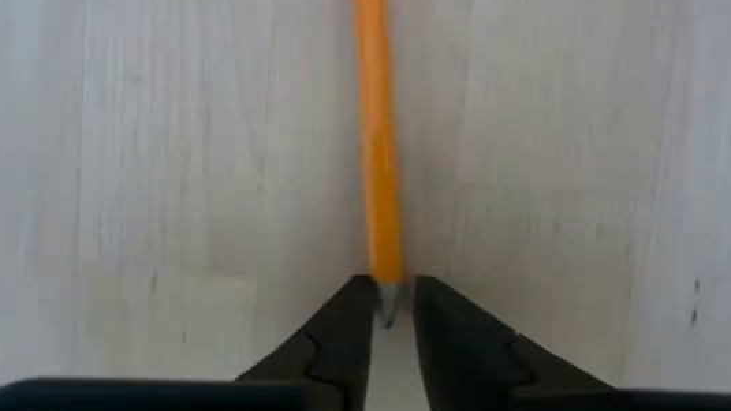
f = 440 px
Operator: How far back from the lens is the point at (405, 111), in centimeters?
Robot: Around 9.7 centimeters
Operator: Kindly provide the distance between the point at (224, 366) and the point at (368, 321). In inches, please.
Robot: Around 1.6 inches
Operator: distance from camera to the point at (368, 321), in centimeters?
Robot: Around 8.4 centimeters
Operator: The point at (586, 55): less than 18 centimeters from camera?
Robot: Yes
